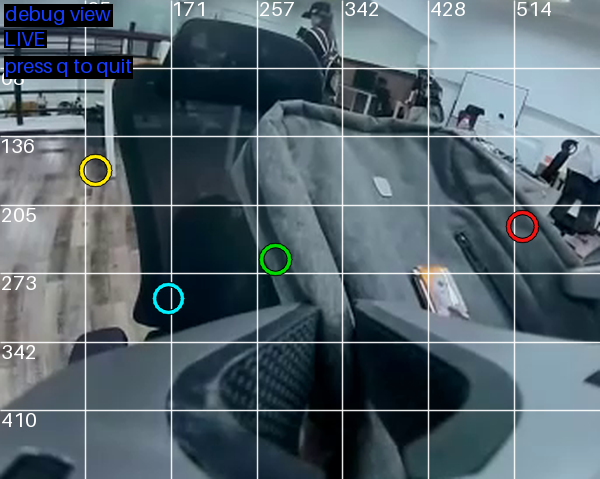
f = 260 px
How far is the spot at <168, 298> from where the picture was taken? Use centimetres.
57.4
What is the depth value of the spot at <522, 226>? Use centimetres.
18.5
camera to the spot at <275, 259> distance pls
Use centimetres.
12.1
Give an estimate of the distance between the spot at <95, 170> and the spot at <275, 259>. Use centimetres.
230.4
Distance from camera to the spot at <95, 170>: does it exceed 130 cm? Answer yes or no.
yes
